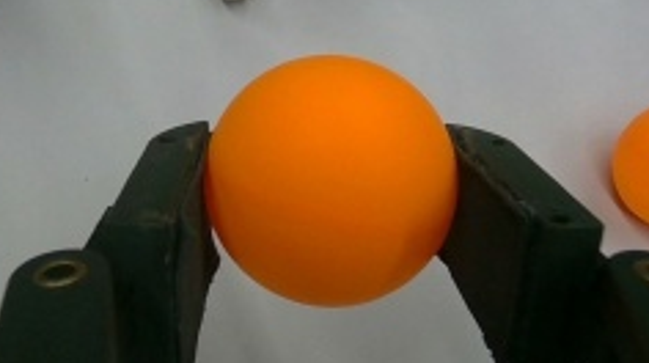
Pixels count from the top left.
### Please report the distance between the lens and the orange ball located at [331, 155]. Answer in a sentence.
The orange ball located at [331, 155] lies at roughly 2.8 inches from the camera.

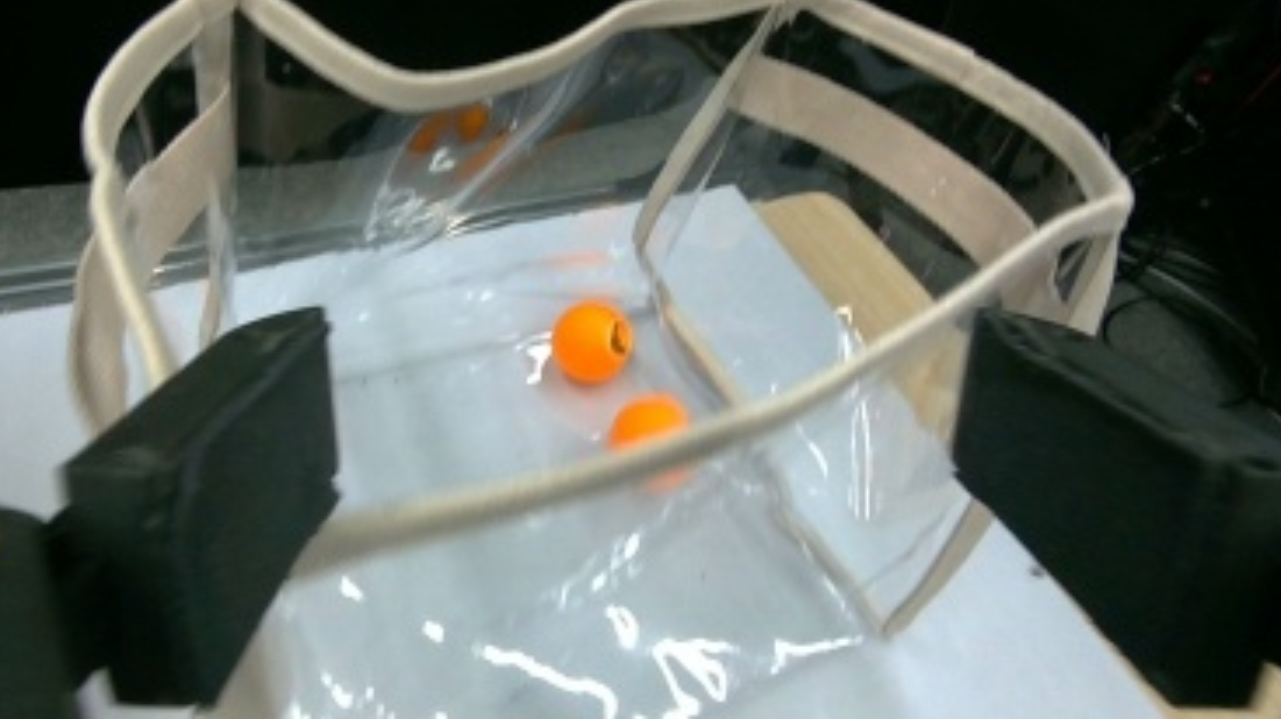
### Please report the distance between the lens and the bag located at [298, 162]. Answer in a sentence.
The bag located at [298, 162] lies at roughly 10.1 inches from the camera.

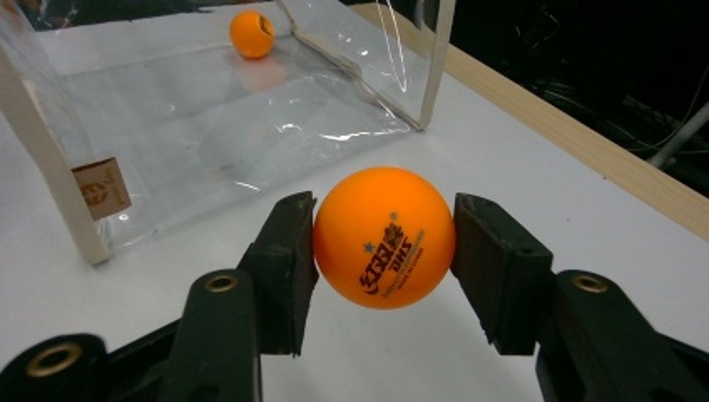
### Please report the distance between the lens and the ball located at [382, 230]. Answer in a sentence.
The ball located at [382, 230] lies at roughly 3.3 inches from the camera.

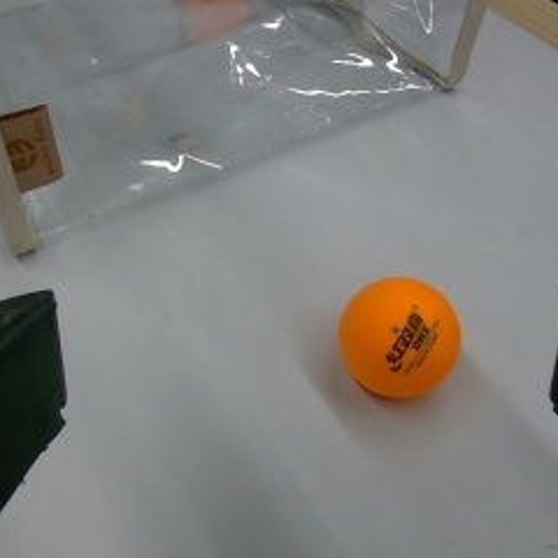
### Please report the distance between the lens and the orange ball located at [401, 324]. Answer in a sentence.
The orange ball located at [401, 324] lies at roughly 6.0 inches from the camera.

